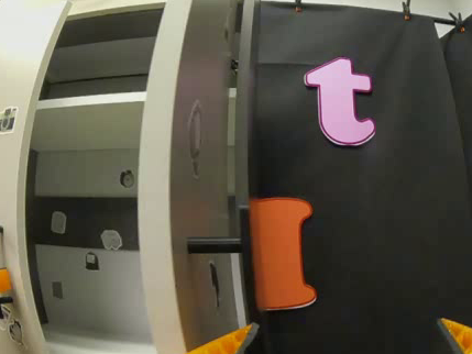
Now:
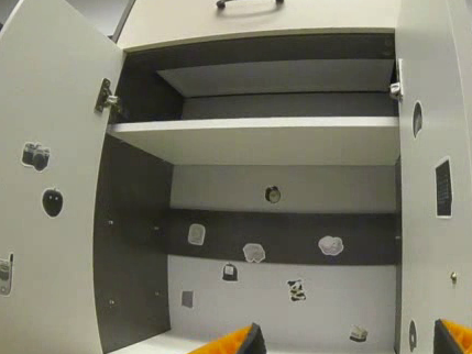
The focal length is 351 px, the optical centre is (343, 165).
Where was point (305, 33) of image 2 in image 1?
[139, 9]
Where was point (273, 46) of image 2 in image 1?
[112, 25]
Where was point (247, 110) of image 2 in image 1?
[103, 94]
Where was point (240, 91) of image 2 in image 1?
[97, 75]
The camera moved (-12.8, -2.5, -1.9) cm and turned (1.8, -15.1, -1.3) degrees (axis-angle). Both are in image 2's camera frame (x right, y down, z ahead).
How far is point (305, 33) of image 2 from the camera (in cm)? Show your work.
In image 1: (139, 9)
Lens distortion: too large to triangulate
Depth by eye ≈ 52.3 cm
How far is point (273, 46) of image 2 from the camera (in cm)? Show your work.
In image 1: (112, 25)
Lens distortion: too large to triangulate
Depth by eye ≈ 56.3 cm
